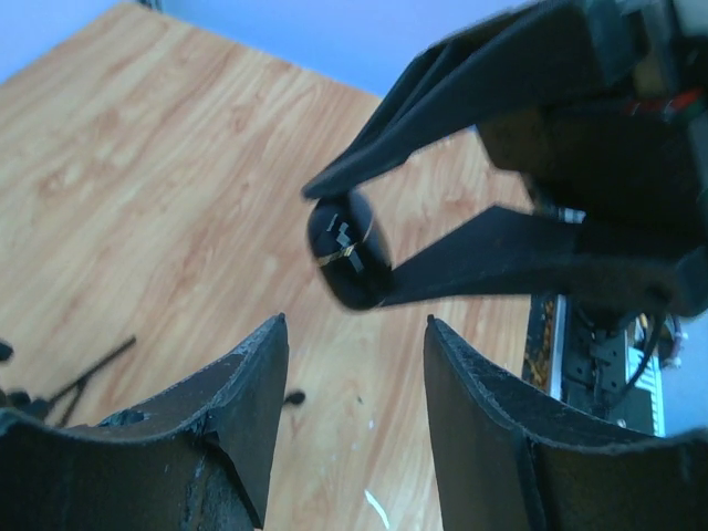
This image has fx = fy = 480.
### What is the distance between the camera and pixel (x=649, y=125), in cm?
12.3 centimetres

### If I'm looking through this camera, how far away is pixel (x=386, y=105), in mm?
193 millimetres

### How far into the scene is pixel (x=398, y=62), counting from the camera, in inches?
29.2 inches

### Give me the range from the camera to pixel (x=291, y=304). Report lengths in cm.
50.2 centimetres

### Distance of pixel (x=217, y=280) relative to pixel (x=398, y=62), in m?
0.461 metres

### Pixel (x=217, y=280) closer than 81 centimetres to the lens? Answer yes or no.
yes

